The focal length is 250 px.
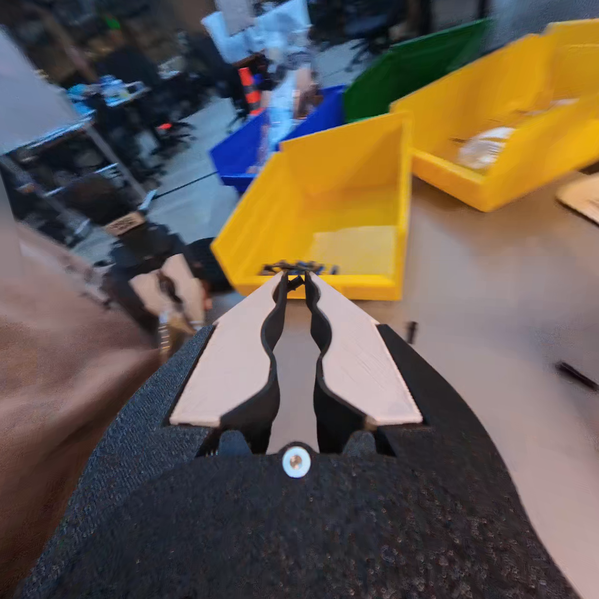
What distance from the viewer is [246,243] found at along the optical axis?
0.349 metres

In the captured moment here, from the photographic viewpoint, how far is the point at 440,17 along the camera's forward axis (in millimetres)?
3707

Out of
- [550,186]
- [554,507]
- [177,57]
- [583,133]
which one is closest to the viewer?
[554,507]

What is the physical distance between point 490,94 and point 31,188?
12.768ft

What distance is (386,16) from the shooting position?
257.2 cm

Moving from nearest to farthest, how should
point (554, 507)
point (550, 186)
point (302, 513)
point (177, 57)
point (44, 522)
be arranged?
point (302, 513)
point (554, 507)
point (44, 522)
point (550, 186)
point (177, 57)

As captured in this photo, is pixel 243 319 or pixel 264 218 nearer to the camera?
pixel 243 319

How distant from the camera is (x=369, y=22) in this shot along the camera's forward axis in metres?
2.717

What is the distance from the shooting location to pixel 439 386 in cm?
7.2

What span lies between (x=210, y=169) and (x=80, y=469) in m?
3.407

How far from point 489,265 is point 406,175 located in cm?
13.9

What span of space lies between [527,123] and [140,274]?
44.1 cm

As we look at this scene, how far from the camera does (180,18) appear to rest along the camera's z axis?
470.5 centimetres

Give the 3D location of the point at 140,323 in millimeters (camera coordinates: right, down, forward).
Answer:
(-225, 33, 355)

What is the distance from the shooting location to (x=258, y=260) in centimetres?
36.9

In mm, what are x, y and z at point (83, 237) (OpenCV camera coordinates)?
(-2553, -735, 2970)

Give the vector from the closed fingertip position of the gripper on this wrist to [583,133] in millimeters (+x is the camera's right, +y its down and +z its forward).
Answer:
(321, -174, 132)

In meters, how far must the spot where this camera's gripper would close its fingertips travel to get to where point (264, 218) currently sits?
0.267

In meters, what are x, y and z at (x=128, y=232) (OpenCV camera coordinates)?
(-0.210, -0.082, 0.309)

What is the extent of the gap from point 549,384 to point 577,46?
514mm

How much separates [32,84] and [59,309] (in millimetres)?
3180

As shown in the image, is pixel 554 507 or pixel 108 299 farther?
pixel 108 299

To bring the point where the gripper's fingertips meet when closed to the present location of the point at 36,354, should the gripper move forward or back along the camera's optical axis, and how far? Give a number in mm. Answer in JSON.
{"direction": "forward", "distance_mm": 90}

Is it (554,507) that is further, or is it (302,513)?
(554,507)

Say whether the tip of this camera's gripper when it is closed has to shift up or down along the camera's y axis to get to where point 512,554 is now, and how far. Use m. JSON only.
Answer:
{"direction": "down", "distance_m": 0.055}

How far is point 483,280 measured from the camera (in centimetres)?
27.5

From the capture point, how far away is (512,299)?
0.252 meters
